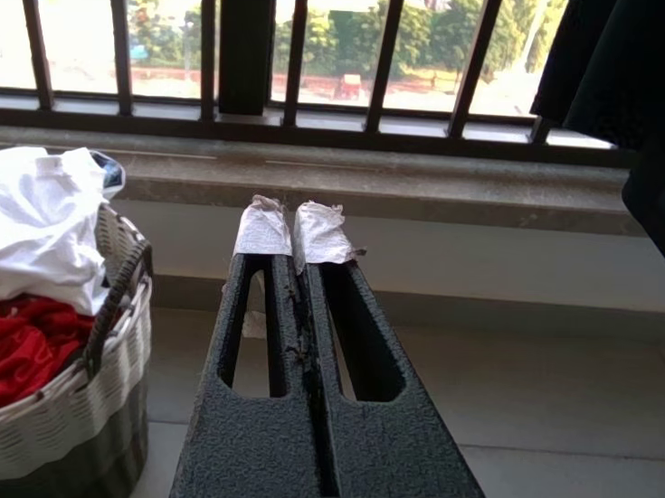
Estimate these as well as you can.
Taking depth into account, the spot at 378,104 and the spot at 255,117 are 0.19 metres apart.
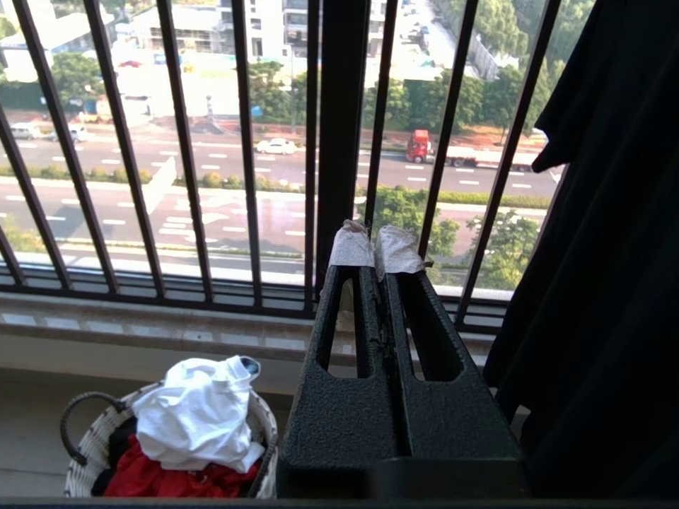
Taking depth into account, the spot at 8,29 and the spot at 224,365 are 0.73 metres apart.
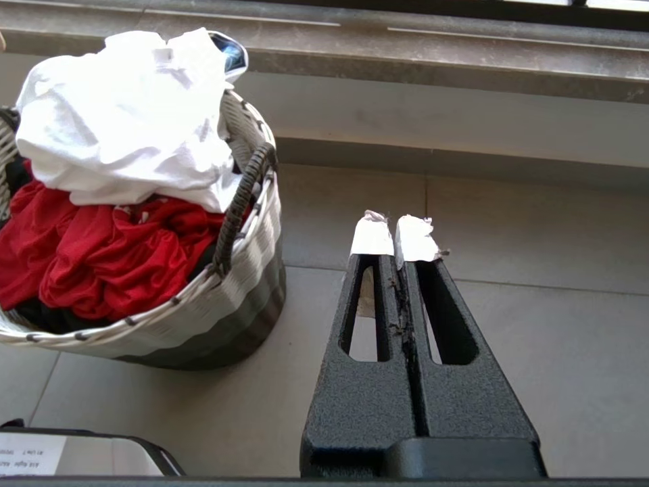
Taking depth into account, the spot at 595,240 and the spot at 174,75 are 0.77 metres apart.
